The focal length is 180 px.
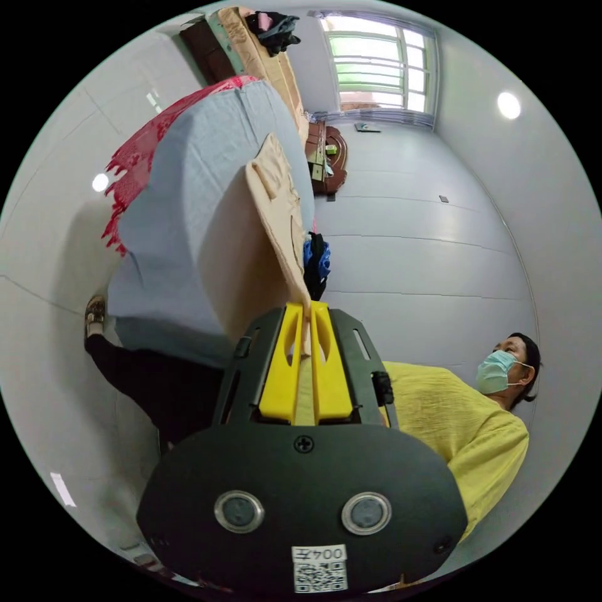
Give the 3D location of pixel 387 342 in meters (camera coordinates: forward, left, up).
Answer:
(1.452, -0.750, -0.315)

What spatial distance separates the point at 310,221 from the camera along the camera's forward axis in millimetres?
1580

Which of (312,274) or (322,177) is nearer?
(312,274)

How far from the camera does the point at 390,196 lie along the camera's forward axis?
1.891 meters

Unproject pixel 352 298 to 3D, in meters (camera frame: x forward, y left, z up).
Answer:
(1.639, -0.460, 0.081)

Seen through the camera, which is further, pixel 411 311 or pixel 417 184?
pixel 417 184

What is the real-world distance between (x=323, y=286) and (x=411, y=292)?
0.897 m

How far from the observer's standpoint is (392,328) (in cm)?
147.3

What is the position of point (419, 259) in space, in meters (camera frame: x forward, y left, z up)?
(1.570, -1.202, 0.486)

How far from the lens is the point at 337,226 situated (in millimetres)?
1915

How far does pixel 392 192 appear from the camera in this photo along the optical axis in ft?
6.259

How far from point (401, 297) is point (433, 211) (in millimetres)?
1357

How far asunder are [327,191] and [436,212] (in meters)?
1.460

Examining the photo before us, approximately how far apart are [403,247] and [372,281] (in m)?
0.558

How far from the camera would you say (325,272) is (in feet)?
4.174

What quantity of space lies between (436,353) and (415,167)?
9.346ft

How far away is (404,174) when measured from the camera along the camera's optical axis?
196.8 cm

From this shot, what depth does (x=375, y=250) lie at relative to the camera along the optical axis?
1717 millimetres

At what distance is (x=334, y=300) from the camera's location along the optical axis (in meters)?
1.671

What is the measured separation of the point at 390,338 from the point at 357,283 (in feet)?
1.974

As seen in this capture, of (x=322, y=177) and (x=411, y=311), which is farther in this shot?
(x=322, y=177)
